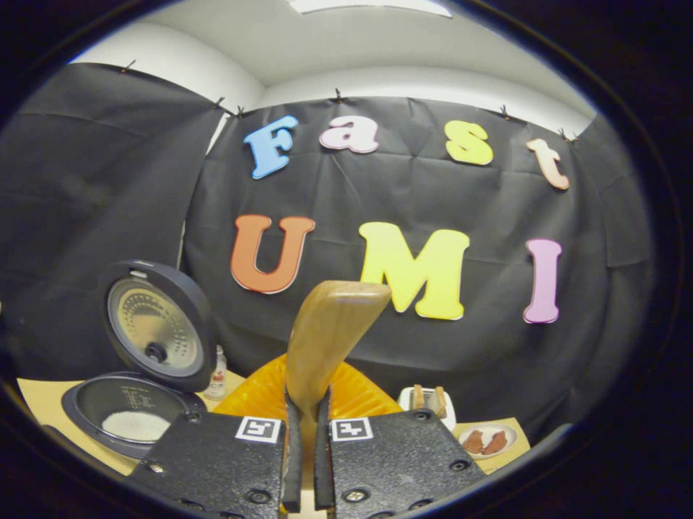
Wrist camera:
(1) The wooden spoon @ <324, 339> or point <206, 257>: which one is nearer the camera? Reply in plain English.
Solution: The nearer to the camera, of the wooden spoon @ <324, 339> and point <206, 257>, is the wooden spoon @ <324, 339>.
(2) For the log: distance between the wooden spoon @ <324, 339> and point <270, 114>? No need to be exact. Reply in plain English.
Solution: Between the wooden spoon @ <324, 339> and point <270, 114>, the distance is 1292 millimeters.
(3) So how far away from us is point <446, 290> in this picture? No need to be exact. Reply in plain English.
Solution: Point <446, 290> appears at a camera distance of 656 millimeters.
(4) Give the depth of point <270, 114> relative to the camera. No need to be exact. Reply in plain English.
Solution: Point <270, 114> is at a depth of 943 millimeters.
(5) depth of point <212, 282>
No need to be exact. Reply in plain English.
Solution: From the viewpoint of this photo, point <212, 282> is 762 millimeters away.
